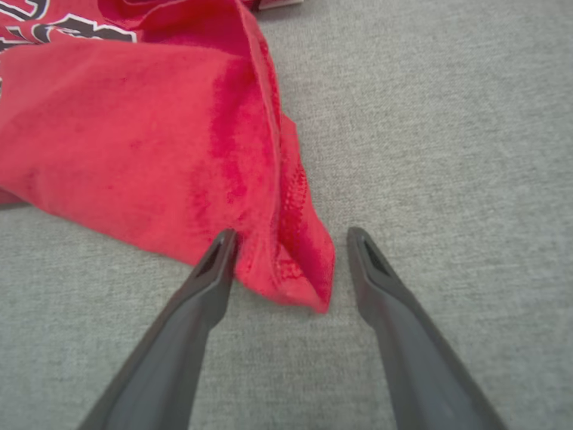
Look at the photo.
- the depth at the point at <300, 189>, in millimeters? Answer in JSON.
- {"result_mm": 106}
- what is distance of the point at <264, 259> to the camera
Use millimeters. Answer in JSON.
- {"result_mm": 94}
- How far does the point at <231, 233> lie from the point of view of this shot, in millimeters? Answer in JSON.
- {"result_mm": 101}
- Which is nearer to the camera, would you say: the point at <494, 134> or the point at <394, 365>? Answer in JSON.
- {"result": "point at <394, 365>"}
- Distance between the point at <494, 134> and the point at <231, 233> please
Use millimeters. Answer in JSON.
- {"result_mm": 99}
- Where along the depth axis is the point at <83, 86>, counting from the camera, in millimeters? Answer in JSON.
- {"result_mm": 122}
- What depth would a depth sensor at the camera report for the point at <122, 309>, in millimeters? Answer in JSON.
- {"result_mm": 108}
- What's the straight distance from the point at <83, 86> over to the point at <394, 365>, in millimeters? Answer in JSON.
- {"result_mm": 153}
